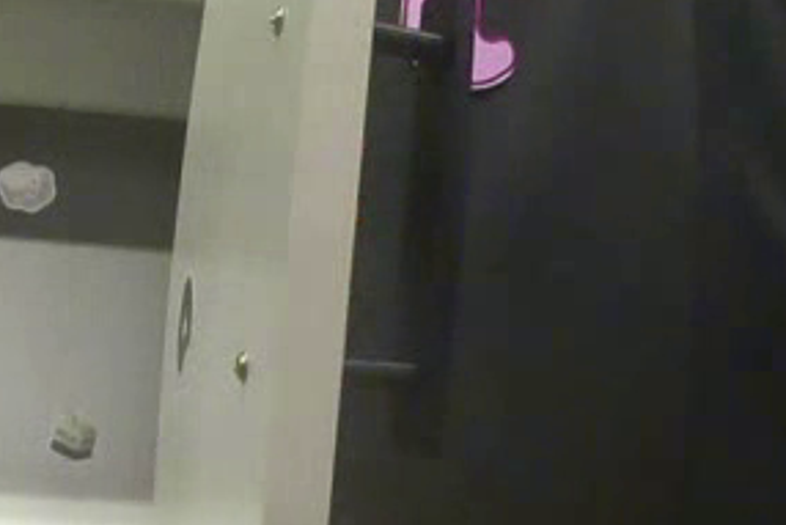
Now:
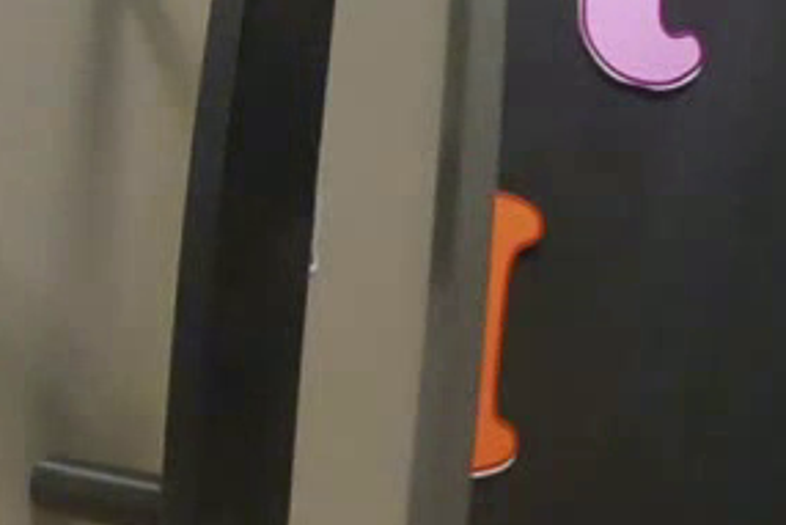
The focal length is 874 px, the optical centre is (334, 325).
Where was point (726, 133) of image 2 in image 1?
[537, 129]
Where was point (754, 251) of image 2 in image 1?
[555, 237]
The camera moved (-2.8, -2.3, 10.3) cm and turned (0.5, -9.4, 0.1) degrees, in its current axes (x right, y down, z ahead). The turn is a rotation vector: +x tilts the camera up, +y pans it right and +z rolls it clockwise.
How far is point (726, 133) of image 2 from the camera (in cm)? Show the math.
In image 1: (537, 129)
Lens distortion: too large to triangulate
Estimated depth ≈ 92.8 cm
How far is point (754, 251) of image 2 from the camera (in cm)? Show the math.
In image 1: (555, 237)
Lens distortion: too large to triangulate
Estimated depth ≈ 92.9 cm
